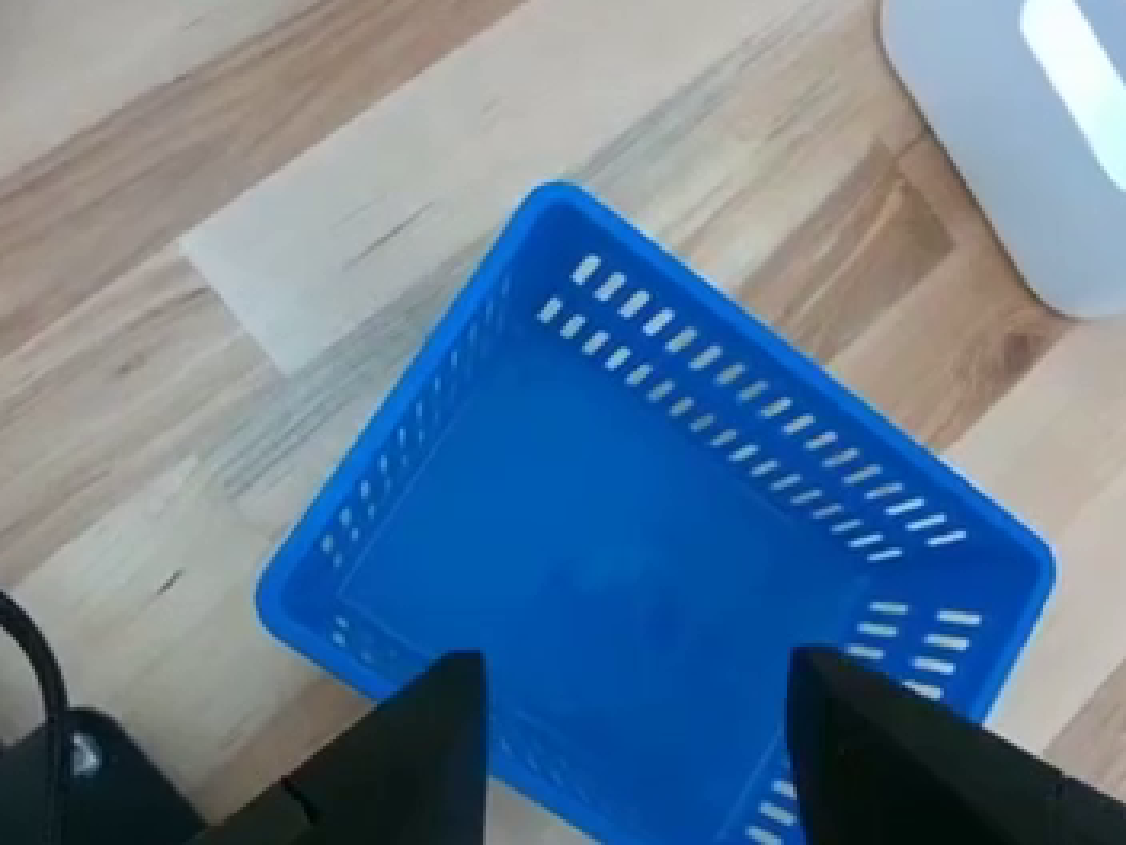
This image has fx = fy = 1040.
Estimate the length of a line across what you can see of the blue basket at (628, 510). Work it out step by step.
Real size ≈ 11.3 cm
Edges: (534, 797), (830, 378)
Apparent size = √((830 − 534)² + (797 − 378)²) = 513 px
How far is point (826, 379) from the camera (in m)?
0.23
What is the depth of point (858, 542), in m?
0.29
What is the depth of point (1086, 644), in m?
0.32
